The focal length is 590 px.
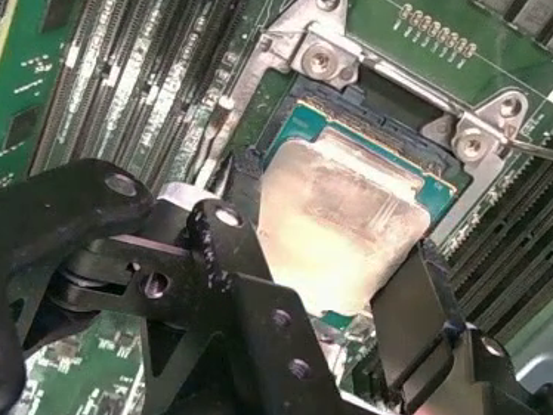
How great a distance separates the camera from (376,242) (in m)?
0.145

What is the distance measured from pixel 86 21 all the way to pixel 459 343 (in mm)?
111

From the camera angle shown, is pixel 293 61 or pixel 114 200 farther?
pixel 293 61

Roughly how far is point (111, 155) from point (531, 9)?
11.0cm

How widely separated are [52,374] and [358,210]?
5.21 inches

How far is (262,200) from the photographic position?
0.462 feet

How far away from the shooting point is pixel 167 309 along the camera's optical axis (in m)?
0.107

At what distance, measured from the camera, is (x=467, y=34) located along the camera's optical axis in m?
0.146

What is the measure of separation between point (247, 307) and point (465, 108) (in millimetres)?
94

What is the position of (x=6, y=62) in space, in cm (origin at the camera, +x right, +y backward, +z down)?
(-5.3, -11.8, -2.8)

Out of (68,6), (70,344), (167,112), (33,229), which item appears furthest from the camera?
(70,344)

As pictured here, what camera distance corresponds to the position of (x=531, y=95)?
15.4 centimetres

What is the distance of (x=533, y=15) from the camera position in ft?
0.457

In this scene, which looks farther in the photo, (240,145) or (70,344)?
(70,344)

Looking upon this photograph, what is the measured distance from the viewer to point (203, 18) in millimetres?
143

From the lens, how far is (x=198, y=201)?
117 mm

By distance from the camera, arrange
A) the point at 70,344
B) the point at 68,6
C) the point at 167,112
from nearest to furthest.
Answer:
1. the point at 68,6
2. the point at 167,112
3. the point at 70,344

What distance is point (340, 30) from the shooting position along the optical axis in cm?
14.4

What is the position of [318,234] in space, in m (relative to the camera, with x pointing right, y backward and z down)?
(0.010, -0.144, 0.007)

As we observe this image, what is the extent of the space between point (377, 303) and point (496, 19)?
2.98 inches

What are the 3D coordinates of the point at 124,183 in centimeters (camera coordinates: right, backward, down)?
(-2.7, -10.8, -0.4)

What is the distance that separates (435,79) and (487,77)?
13mm

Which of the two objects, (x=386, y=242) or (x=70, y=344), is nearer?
(x=386, y=242)
